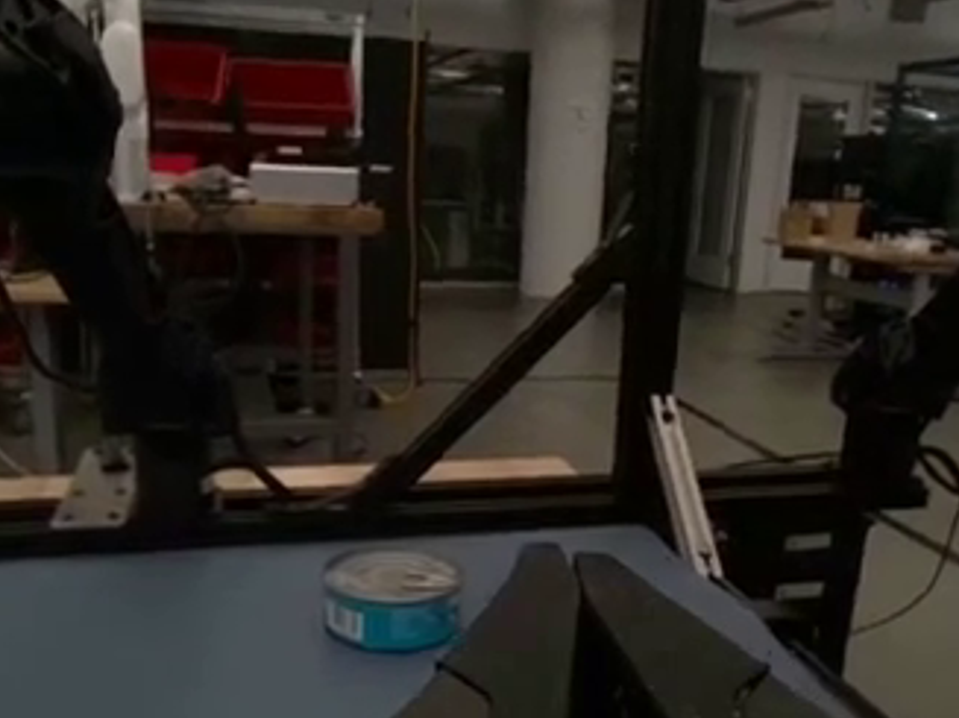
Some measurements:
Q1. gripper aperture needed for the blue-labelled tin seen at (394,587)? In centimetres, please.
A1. around 7.6 centimetres

